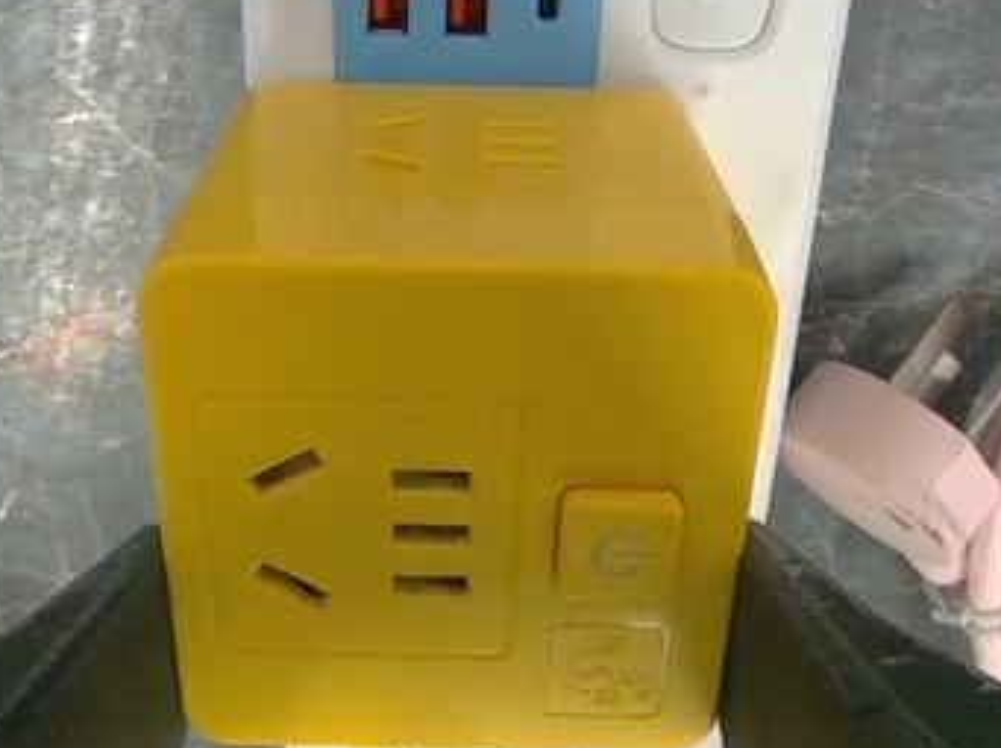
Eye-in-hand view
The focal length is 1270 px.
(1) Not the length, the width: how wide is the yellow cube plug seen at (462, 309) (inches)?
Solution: 2.3
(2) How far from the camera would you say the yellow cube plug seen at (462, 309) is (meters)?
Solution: 0.113
